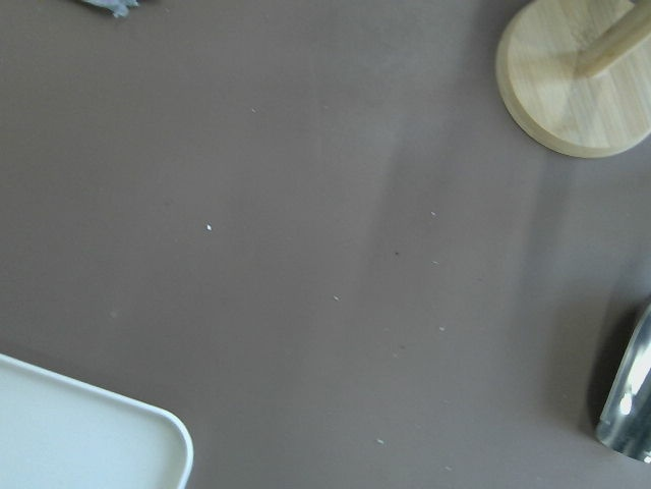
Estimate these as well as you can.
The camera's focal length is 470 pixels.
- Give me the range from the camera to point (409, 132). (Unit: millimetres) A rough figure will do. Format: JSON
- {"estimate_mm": 389}
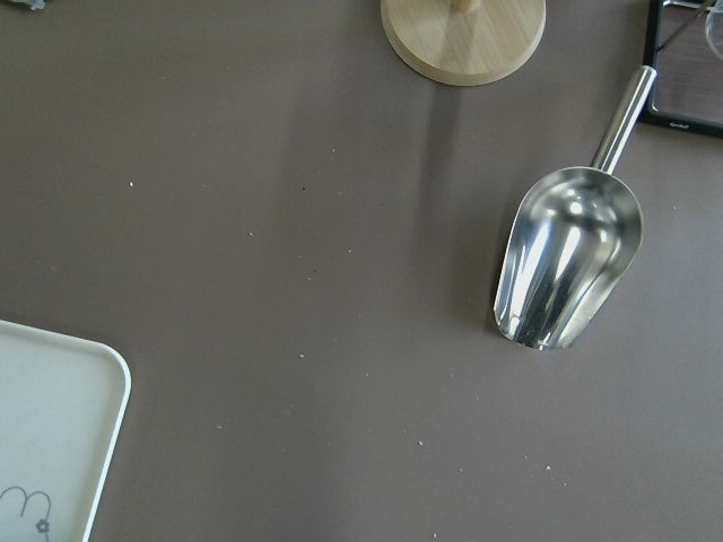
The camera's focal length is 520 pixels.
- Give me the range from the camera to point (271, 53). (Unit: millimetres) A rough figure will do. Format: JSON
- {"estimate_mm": 476}
